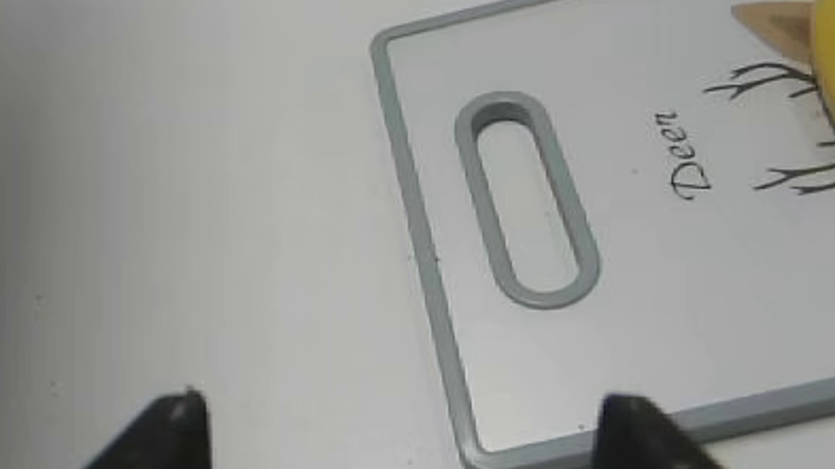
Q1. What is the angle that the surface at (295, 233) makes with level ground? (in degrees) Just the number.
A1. 0

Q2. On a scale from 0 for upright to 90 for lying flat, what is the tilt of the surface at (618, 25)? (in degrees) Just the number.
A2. 88

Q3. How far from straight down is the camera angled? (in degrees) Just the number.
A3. 36

